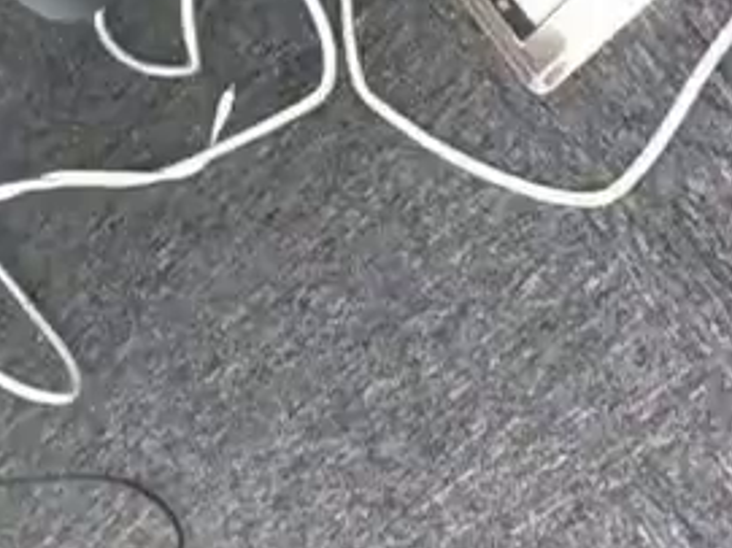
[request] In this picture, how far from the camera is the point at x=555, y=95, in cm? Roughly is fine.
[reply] 55
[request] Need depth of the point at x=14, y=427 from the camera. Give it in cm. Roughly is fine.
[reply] 74
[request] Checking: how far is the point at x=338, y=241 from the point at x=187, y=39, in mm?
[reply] 163
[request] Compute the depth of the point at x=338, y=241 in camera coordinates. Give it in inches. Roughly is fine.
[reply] 24
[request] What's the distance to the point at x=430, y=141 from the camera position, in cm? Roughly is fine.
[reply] 59
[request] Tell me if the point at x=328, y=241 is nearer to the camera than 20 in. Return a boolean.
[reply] false
